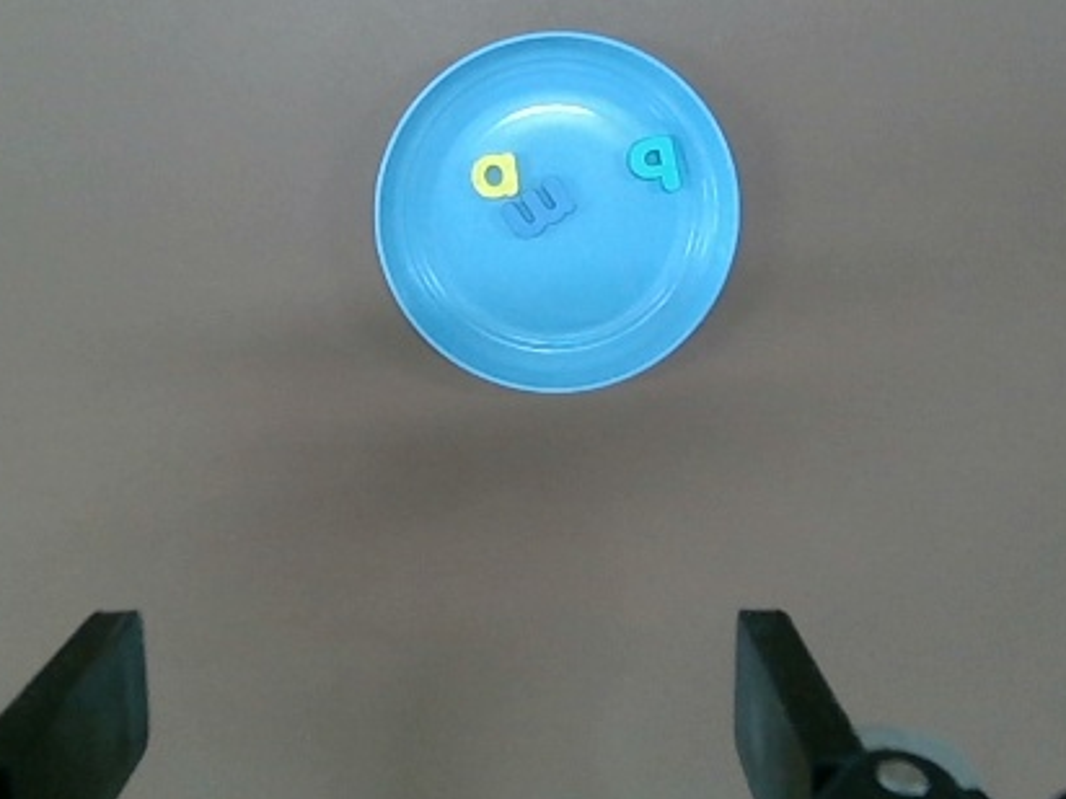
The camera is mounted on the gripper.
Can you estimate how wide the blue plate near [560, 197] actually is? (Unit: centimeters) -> 19.7 cm, roughly.
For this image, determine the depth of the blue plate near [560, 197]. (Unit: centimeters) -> It's roughly 56.1 cm from the lens.
